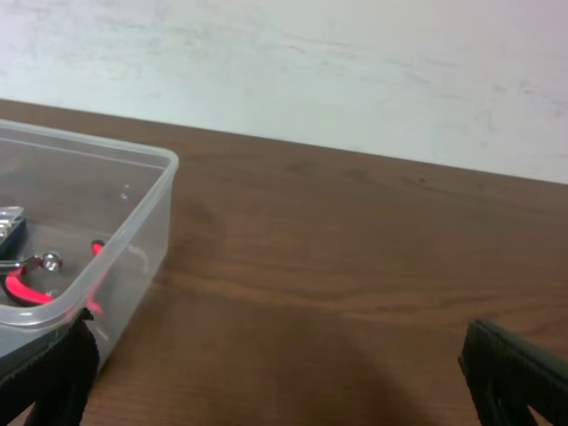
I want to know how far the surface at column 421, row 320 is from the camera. 13.1 in
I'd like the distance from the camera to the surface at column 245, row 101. 22.1 in
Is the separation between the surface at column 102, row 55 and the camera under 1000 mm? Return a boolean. true
